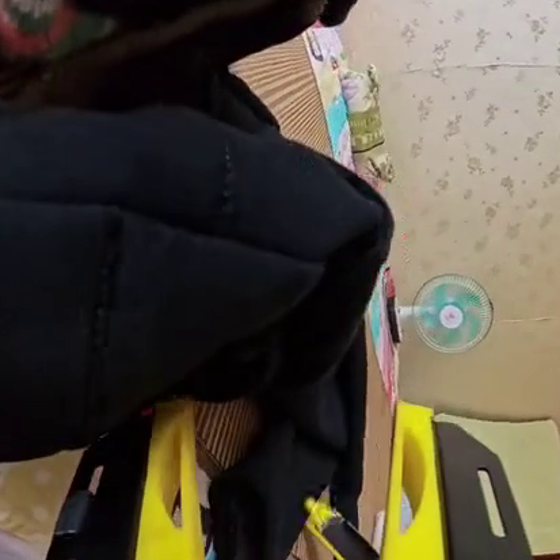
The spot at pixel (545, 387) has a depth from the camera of 2.37 m.
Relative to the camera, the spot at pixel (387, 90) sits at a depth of 1.72 m.
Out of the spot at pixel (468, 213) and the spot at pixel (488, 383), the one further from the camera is the spot at pixel (488, 383).
